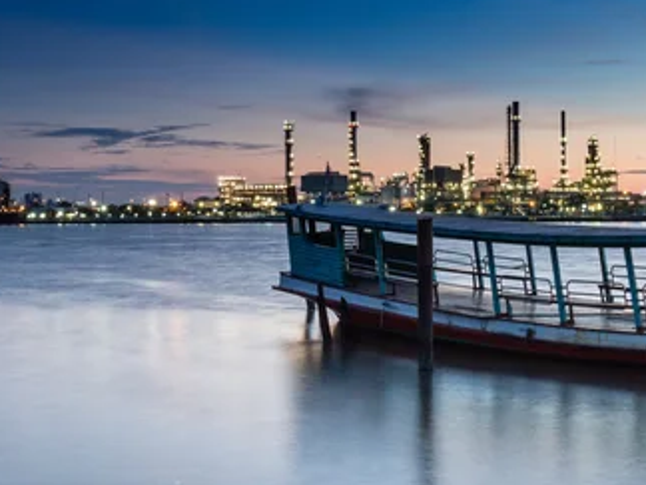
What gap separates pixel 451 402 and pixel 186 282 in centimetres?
4043

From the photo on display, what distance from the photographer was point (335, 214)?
88.0 feet

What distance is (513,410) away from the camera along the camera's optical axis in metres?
19.7

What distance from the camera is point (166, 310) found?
4330cm

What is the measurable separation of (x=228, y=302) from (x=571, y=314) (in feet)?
85.4

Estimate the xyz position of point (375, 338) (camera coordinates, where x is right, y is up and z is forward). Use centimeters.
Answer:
(159, -287, 2923)

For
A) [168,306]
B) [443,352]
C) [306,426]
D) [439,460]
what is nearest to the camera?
[439,460]

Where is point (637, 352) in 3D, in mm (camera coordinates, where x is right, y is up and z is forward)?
(6702, -2359, 20316)

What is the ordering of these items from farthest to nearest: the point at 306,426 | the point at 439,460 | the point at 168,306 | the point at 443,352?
the point at 168,306
the point at 443,352
the point at 306,426
the point at 439,460

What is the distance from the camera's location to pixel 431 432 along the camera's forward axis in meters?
18.5

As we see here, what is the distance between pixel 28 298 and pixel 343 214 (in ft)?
92.5

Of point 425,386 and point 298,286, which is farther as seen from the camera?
point 298,286

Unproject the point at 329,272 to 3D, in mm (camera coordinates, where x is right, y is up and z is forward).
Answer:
(206, -833, 27332)

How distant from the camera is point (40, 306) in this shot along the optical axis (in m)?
46.0

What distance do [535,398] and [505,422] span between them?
2129mm

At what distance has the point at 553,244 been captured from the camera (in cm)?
2195

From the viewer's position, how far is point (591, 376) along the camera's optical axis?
2225cm

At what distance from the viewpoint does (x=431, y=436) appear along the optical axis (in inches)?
715

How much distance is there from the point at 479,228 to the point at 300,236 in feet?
23.2

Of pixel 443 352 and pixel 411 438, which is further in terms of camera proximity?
pixel 443 352

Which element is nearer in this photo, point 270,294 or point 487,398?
point 487,398

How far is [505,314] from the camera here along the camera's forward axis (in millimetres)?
22709

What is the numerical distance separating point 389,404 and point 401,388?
1.52 metres
